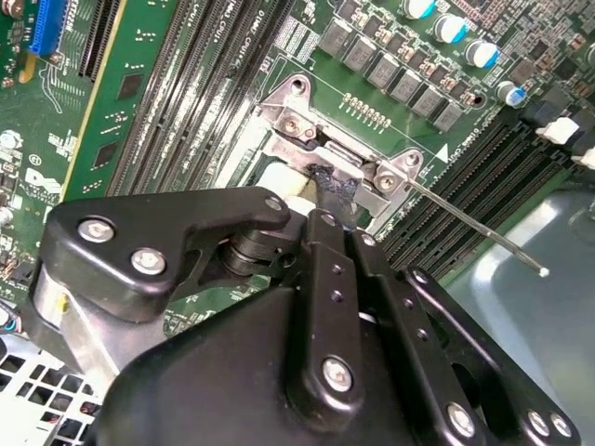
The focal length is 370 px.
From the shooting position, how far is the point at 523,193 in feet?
0.519

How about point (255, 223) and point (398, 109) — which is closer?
point (255, 223)

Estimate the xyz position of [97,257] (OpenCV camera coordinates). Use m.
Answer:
(-0.035, 0.006, 0.064)

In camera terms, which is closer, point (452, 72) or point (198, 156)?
point (452, 72)

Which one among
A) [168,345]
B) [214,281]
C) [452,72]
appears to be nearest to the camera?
[168,345]

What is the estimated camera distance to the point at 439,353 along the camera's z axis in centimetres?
8.1

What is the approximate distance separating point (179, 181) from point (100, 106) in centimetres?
4.9

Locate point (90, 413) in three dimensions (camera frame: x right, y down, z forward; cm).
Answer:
(-13.9, 13.0, 24.7)

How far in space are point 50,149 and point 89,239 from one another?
11.9 centimetres

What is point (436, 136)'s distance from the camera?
0.486 ft

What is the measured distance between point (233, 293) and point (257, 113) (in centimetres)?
10.0

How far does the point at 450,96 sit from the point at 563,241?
7.8 cm

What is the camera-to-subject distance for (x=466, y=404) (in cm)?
6.9

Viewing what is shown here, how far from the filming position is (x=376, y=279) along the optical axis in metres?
0.102

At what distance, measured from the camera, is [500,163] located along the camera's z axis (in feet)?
0.493

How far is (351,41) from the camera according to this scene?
12.8cm

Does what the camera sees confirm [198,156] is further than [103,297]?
Yes

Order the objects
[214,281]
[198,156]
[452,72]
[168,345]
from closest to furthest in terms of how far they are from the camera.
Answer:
[168,345] < [214,281] < [452,72] < [198,156]

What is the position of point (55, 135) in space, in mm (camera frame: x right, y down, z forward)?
(-101, -36, 154)

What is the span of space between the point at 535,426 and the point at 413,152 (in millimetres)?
103

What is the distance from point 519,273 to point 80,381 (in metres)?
0.283

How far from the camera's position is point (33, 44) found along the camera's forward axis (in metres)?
0.125

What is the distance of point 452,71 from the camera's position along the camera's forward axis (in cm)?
13.4
